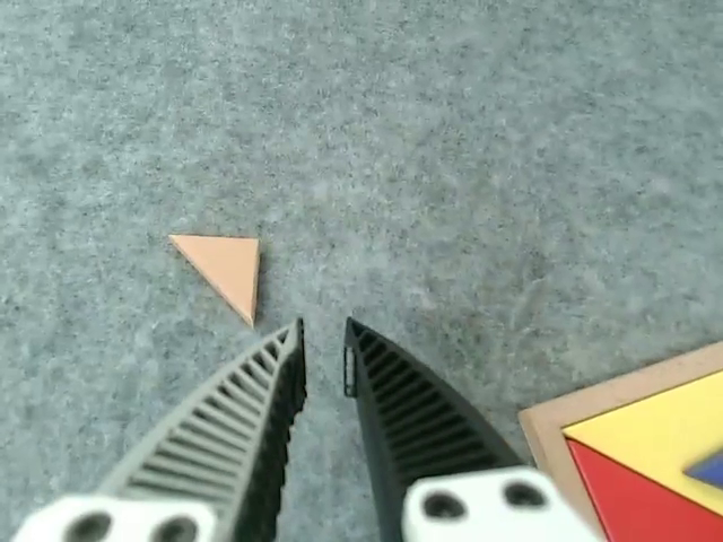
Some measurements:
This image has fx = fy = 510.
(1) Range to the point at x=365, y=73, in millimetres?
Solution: Close to 232 millimetres.
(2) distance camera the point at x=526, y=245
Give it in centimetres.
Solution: I'd estimate 20.4 centimetres.
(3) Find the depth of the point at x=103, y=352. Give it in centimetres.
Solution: That's 18.3 centimetres.
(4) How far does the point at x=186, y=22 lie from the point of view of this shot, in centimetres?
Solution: About 23.8 centimetres.
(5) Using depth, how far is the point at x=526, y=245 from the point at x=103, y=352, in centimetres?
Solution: roughly 16.5 centimetres
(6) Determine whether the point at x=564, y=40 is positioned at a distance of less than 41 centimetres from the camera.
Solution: yes
